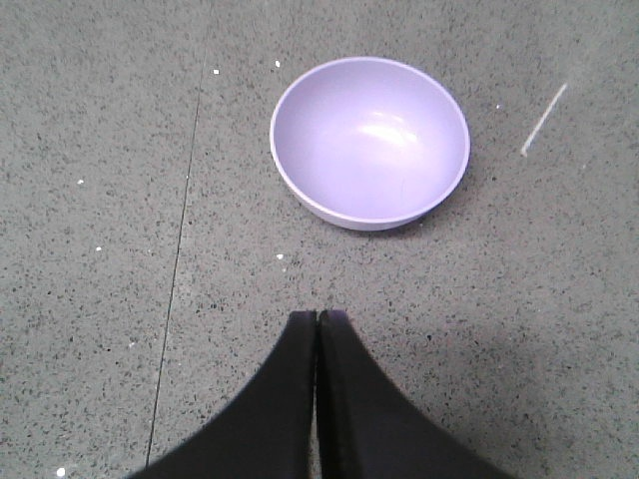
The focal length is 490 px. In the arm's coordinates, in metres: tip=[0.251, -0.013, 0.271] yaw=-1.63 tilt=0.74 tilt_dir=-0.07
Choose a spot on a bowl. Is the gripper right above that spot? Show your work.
Bowl: at (369, 141)
Spot straight below the gripper: (308, 389)
Error right in the picture ≈ 0.043 m
Error up in the picture ≈ 0.181 m
Picture right, in the arm's axes = (cos(yaw), sin(yaw)) = (cos(-1.63), sin(-1.63)) = (-0.059, -0.998)
Picture up, in the arm's axes = (-sin(yaw), cos(yaw)) = (0.998, -0.059)
Move = error right × picture right + error up × picture up = 0.043 × (-0.059, -0.998) + 0.181 × (0.998, -0.059) = (0.178, -0.054) m
Goal = tip + move = (0.251, -0.013) + (0.178, -0.054) = (0.429, -0.067) m
Distance to move = √(0.178² + (-0.054)²) = 0.186 m
Lined up (within 0.02 m)? 0.186 ≥ 0.02, so no
